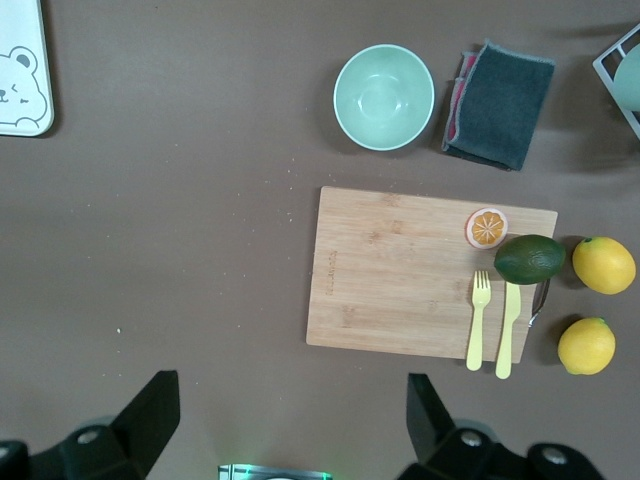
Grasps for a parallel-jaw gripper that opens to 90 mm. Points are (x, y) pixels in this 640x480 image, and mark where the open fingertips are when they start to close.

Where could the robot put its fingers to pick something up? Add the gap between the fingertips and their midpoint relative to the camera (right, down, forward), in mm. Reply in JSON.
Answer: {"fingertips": [[499, 279], [554, 235]], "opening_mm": 90, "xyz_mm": [273, 22, 514]}

